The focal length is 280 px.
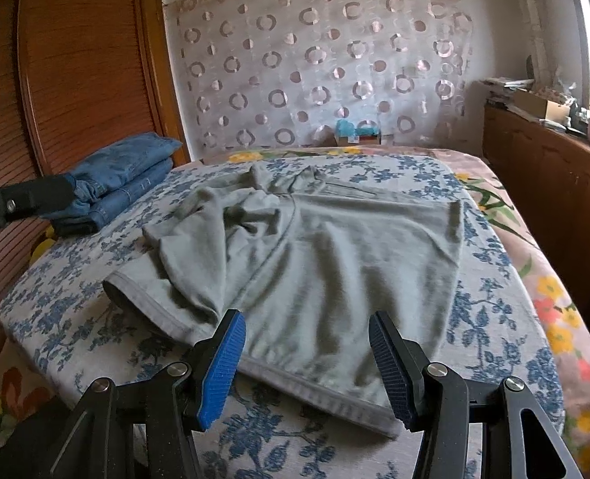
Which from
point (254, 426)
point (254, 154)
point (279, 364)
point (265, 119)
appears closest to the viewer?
point (254, 426)

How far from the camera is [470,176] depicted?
0.93 metres

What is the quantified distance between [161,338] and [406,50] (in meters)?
2.11

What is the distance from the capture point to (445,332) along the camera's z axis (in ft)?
0.54

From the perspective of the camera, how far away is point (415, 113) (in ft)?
5.69

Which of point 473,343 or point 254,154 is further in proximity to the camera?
point 254,154

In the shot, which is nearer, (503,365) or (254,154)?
(503,365)

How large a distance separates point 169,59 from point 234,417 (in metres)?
2.59

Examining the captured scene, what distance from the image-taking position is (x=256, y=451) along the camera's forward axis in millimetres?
119

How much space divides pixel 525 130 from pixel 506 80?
0.49 metres

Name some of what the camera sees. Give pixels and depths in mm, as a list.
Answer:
- grey-green pants [309, 256]: 238 mm
- bed [264, 444]: 123 mm

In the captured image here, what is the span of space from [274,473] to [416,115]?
211.2 cm

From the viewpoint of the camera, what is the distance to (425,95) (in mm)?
1651

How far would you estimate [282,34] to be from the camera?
1642 millimetres

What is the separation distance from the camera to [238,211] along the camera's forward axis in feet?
0.93

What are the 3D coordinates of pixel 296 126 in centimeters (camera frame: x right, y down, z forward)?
(0.5, -85.0, 200.1)

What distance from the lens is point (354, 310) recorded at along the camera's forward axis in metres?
0.19

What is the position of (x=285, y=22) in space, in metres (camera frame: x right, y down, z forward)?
(-0.087, -1.564, 1.584)
